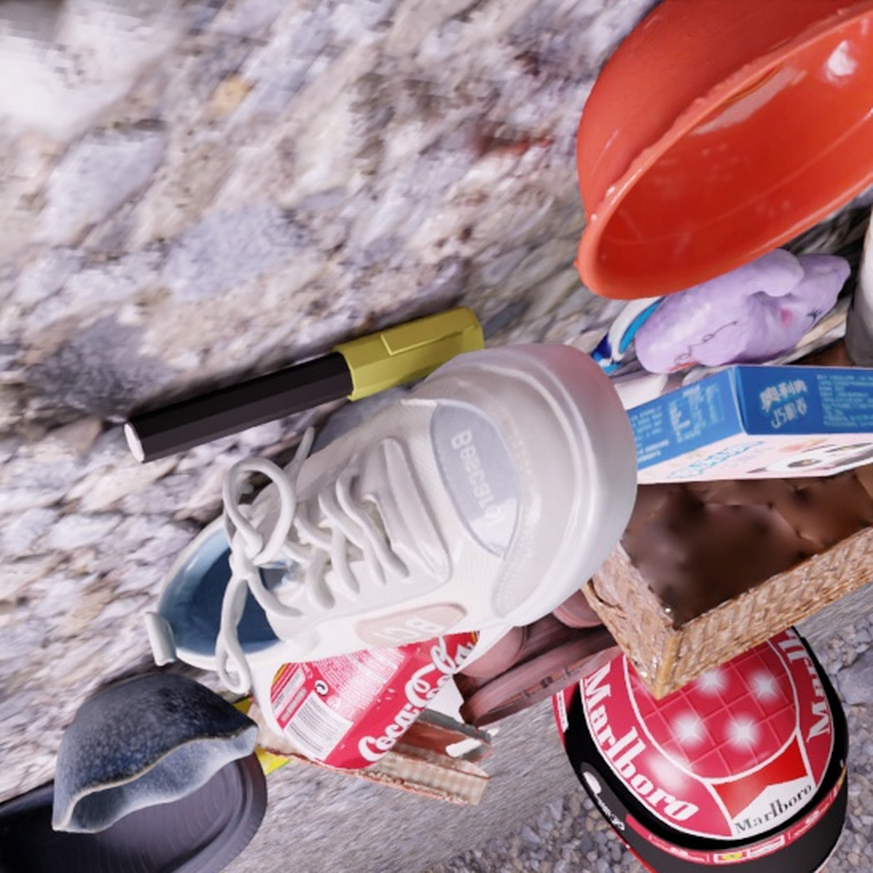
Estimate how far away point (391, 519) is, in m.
0.466
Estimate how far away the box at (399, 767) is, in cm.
88.5
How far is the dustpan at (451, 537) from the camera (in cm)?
73.2
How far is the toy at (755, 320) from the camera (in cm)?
60.5
